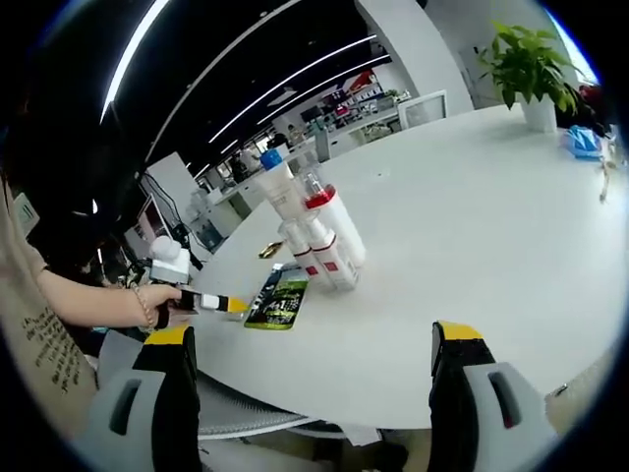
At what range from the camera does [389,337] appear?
0.19 meters

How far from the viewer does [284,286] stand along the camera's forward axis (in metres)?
0.36

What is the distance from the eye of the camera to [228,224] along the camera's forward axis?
372.8 centimetres

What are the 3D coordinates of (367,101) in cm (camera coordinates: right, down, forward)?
(132.5, -325.5, 413.4)

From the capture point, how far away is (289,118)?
5064mm

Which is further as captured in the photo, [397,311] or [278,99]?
[278,99]

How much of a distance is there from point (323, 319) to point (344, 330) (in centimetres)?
4.0

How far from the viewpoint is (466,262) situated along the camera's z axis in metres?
0.20

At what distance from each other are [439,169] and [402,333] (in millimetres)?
407

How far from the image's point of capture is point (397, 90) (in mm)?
3776

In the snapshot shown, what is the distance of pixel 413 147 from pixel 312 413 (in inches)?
30.97

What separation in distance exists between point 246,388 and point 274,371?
0.170ft

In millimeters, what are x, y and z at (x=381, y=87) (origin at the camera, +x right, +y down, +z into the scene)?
(1757, -3772, 4029)

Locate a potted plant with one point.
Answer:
[525,70]

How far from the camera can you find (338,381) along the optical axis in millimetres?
175

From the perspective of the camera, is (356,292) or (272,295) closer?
(356,292)

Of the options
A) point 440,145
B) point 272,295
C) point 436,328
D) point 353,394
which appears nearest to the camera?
point 436,328

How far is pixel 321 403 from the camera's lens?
159 mm
